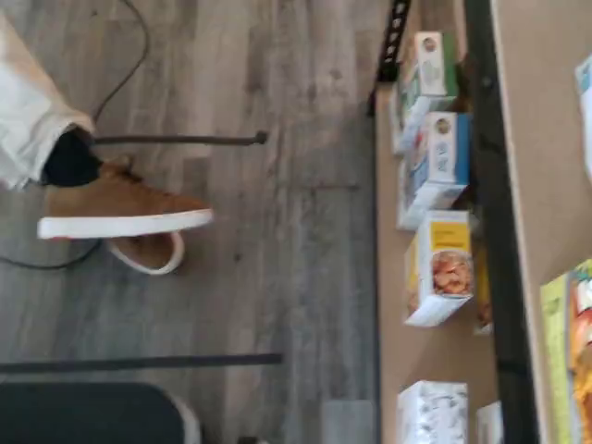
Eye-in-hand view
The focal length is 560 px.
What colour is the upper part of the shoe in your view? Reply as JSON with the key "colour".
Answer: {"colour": "brown"}
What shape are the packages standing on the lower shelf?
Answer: They are rectangular boxes.
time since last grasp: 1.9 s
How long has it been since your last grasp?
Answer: It has been 1.9 seconds since my last grasp.
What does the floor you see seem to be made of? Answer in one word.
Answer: Wood
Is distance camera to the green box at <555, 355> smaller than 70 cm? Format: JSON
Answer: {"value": true}
